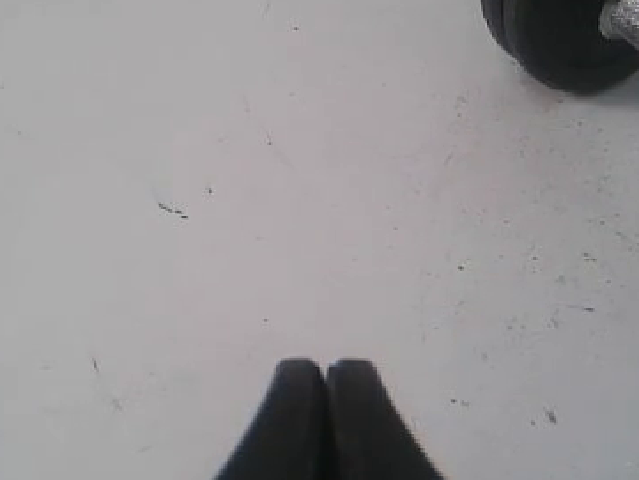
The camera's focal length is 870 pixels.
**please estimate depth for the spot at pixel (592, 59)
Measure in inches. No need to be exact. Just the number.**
14

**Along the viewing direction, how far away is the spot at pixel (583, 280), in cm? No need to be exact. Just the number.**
30

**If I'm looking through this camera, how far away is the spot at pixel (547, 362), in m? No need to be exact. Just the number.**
0.27

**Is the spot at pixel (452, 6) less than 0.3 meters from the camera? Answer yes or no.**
No

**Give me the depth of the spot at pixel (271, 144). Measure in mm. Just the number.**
340

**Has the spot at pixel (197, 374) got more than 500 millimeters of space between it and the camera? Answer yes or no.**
No

